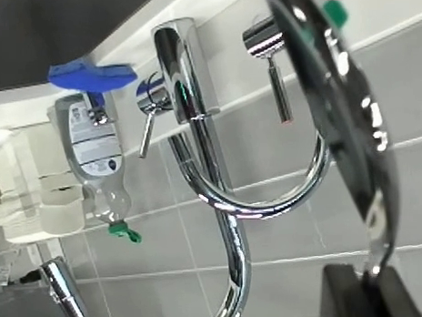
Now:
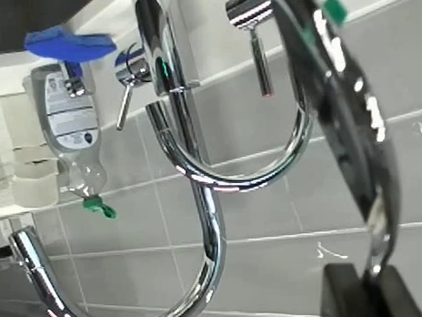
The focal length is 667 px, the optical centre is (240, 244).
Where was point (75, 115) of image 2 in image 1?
[98, 143]
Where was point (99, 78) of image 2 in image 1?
[121, 107]
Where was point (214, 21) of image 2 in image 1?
[231, 49]
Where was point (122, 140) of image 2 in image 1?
[145, 167]
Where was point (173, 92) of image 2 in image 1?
[194, 119]
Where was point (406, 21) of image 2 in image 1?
[421, 45]
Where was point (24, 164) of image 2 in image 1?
[50, 191]
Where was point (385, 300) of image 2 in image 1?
on the gripper
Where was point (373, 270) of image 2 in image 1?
on the gripper
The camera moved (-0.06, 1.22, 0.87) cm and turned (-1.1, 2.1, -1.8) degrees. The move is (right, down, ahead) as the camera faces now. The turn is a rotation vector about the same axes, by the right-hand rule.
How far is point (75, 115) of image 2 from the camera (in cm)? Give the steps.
Match in image 1: (98, 143)
Lens distortion: small
Corrected for the turn = (98, 143) rotated by (1.1, -2.1, 1.8) degrees = (75, 124)
Disparity in y = 124 - 115 = 9 px, too small to triangulate
Estimated depth: about 100.3 cm
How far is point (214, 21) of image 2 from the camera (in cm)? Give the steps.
Match in image 1: (231, 49)
Lens distortion: small
Corrected for the turn = (231, 49) rotated by (1.1, -2.1, 1.8) degrees = (213, 34)
Disparity in y = 34 - 21 = 13 px
Pixels from centre = 34 - 244 = -210 px
Depth = (focal length * move down - pixels from centre * move ahead) / disparity = (667 * 1.22 - (-210) * 0.87) / 13 = (813.74 - (-182.7)) / 13 = 996.44 / 13 = 76.6 cm
